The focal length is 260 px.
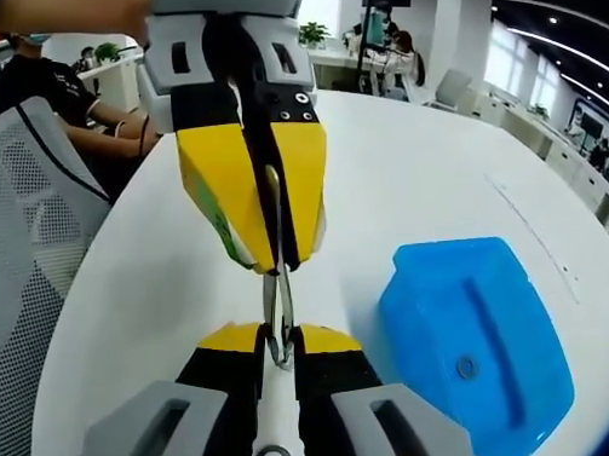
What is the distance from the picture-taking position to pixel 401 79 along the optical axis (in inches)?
74.89

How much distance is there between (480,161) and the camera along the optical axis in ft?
1.445

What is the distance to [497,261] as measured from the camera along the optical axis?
6.93 inches

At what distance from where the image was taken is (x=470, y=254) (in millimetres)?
178

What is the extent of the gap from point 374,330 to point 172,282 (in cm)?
15.3

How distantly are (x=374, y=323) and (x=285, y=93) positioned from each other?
0.158 meters

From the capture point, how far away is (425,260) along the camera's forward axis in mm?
165

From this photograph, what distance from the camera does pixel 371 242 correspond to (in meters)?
0.234

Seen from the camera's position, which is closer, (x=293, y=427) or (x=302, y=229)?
(x=302, y=229)

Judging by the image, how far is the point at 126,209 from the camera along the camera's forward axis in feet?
0.728

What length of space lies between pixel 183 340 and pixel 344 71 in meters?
2.390

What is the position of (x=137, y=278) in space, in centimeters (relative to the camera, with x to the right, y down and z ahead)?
(-13.0, 4.3, 16.8)

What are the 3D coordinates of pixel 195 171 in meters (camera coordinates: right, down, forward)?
(-0.032, -0.017, 0.069)

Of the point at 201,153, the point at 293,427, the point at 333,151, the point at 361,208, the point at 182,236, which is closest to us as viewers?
the point at 201,153

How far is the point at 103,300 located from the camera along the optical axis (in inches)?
5.77

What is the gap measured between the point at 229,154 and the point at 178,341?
134 mm

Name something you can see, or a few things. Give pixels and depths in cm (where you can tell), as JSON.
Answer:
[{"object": "tweezers", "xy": [277, 278]}, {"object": "table", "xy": [153, 327], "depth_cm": 14.4}]
